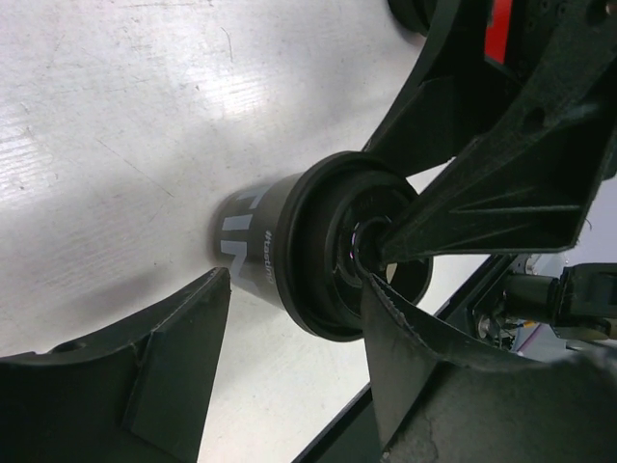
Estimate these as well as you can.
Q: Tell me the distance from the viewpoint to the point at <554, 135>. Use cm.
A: 14.2
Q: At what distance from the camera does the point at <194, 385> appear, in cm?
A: 10.8
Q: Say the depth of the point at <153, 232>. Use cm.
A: 21.0
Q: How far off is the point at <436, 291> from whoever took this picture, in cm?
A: 41.2
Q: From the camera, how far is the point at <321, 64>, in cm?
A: 28.8
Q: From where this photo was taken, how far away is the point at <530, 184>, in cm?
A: 15.5
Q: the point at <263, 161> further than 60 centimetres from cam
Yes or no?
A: No.
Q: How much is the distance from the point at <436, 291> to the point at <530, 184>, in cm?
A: 27.3
